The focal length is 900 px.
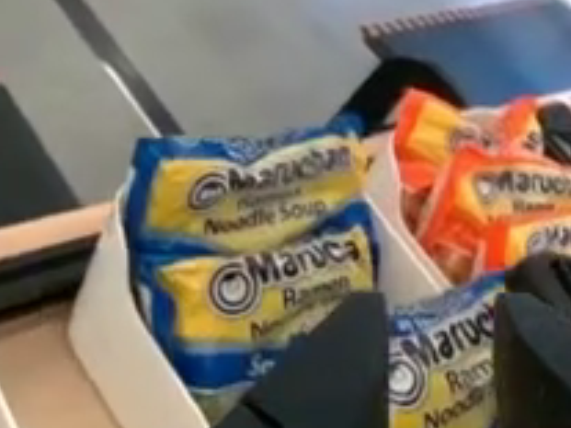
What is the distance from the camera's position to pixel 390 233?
0.43m

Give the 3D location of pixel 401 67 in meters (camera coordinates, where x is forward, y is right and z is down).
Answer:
(0.662, 0.087, -0.110)

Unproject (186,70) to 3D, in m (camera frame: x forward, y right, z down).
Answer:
(2.025, -0.219, -0.324)

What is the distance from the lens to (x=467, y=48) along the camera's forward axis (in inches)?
113.75

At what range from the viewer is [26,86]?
5.662 ft

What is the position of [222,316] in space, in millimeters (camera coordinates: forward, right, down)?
(352, -24, 39)

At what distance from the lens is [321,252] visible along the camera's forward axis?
0.39 metres

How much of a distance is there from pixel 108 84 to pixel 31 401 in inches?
60.57

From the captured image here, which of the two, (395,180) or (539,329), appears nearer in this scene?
(539,329)

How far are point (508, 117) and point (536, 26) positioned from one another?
2991 mm

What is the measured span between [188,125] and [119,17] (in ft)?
1.09

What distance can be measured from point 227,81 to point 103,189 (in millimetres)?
540

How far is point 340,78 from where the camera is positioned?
93.26 inches

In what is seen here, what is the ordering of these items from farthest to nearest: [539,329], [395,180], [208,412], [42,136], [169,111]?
[169,111], [42,136], [395,180], [208,412], [539,329]

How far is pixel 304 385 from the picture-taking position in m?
0.08

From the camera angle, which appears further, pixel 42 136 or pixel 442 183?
pixel 42 136

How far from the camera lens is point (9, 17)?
1.84m

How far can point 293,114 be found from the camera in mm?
2144

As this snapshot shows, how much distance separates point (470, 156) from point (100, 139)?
1337 millimetres

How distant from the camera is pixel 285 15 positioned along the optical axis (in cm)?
243.2

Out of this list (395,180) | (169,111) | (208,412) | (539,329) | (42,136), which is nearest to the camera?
(539,329)

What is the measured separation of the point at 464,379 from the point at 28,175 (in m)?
1.35

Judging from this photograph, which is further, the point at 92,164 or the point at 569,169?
the point at 92,164
